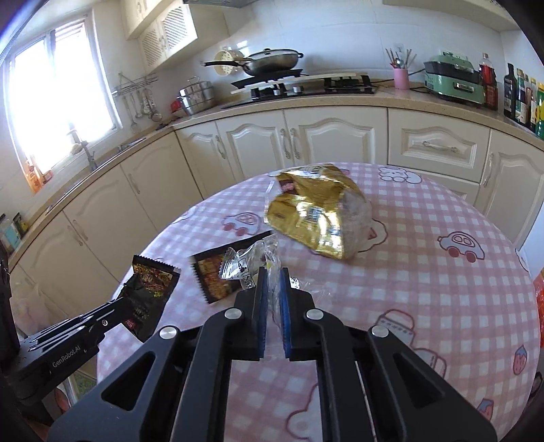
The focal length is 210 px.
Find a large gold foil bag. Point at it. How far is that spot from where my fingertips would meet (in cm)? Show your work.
Where the fingertips would meet: at (273, 278), depth ≈ 12.9 cm
Large gold foil bag: at (320, 218), depth ≈ 22.9 cm
Ahead = object depth - fingertip depth = 22.9 - 12.9 = 10.0 cm
Right of the fingertips ≈ 5.3 cm
Down from the fingertips ≈ -4.0 cm
Straight-line distance = sqrt(ahead^2 + right^2 + down^2) = sqrt(10.0^2 + 5.3^2 + (-4.0)^2) = 12.0 cm
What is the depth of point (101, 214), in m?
0.873
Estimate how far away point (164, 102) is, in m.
1.507
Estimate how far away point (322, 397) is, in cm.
4.5
